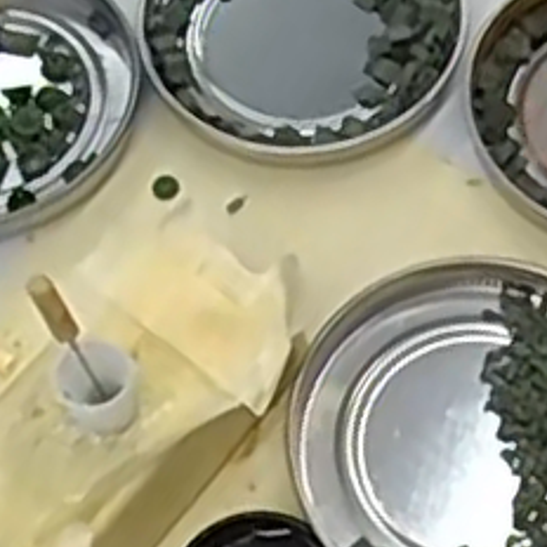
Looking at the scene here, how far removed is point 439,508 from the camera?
276mm

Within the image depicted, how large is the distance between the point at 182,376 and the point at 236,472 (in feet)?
0.114

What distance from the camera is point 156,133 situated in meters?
0.322

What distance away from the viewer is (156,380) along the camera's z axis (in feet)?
0.854

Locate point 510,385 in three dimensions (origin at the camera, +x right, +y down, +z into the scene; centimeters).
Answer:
(5.2, 2.4, 28.6)

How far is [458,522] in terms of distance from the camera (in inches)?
10.79

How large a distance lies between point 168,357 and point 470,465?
0.228ft

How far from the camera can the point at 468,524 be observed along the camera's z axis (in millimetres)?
273

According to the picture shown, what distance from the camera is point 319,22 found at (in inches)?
13.39

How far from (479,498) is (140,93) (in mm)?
127

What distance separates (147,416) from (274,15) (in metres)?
0.129

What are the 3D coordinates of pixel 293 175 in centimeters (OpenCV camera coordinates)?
(0.5, -2.3, 31.7)

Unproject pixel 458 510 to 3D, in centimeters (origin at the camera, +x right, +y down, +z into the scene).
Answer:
(3.9, 5.0, 27.5)

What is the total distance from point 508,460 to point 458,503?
14mm

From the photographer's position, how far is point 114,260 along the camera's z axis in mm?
274

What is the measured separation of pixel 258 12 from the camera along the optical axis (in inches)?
13.49

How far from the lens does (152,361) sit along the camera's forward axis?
0.860 ft
